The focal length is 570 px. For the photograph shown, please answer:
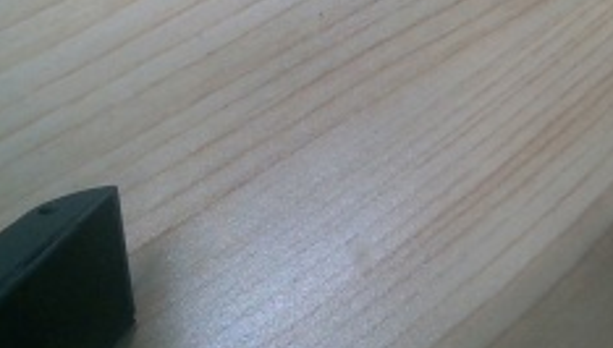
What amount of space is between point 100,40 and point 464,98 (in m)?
0.079

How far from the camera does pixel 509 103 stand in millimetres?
114

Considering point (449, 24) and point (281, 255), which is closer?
point (281, 255)

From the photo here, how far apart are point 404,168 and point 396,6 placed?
0.134 feet

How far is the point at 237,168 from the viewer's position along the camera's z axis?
0.364ft

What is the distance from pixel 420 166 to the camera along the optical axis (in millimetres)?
109

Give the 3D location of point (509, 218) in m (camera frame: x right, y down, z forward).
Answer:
(0.038, 0.008, 0.103)

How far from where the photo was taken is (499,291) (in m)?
0.097

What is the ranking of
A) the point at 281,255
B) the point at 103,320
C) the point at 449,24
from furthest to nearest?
the point at 449,24
the point at 281,255
the point at 103,320

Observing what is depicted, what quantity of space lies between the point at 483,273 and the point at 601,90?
0.048 metres

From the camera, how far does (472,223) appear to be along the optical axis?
10.3cm

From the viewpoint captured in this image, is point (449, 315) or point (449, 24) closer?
point (449, 315)

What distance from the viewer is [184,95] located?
0.119 meters

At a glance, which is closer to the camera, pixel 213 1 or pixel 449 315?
pixel 449 315

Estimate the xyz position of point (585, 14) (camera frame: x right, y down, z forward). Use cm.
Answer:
(6.3, -3.6, 12.3)

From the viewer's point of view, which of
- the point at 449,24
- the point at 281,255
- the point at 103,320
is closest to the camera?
the point at 103,320

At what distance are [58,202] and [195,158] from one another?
0.035 metres

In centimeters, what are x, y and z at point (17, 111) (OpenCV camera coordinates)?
(-5.9, -1.3, 12.0)

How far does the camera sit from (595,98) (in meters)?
0.113

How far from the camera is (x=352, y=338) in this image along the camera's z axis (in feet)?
0.313

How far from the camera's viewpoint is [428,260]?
0.101m

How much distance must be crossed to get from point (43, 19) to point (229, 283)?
0.076 meters
